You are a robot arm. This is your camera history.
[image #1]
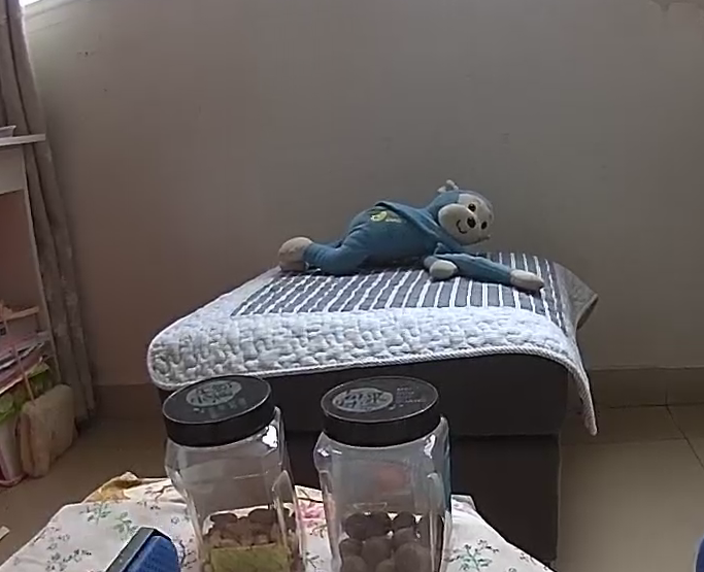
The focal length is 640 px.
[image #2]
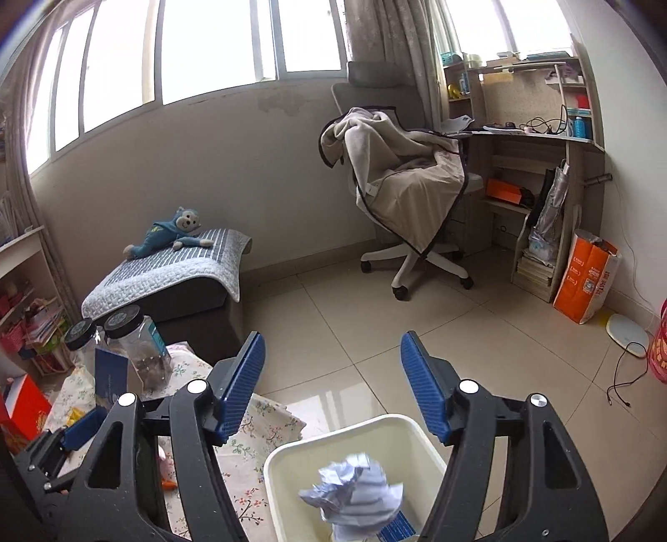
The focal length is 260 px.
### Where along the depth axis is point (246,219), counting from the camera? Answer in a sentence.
The depth of point (246,219) is 1.22 m.

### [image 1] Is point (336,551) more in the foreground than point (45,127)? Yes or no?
yes

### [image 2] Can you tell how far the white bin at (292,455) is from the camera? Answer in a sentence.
Looking through the camera, the white bin at (292,455) is about 0.29 m away.

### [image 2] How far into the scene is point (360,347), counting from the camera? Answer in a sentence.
As far as I can tell, point (360,347) is 0.84 m from the camera.

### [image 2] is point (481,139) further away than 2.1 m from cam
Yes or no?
no

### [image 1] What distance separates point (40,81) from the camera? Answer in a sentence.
Looking through the camera, point (40,81) is about 1.40 m away.

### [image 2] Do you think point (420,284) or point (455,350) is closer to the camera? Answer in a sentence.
Between point (420,284) and point (455,350), the one closer to the camera is point (455,350).

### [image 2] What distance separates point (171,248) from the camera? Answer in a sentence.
Relative to the camera, point (171,248) sits at a depth of 0.83 m.

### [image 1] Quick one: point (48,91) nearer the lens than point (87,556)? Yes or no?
no

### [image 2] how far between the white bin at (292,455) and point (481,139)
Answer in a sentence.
Point (481,139) lies at a distance from the white bin at (292,455) of about 1.53 m.

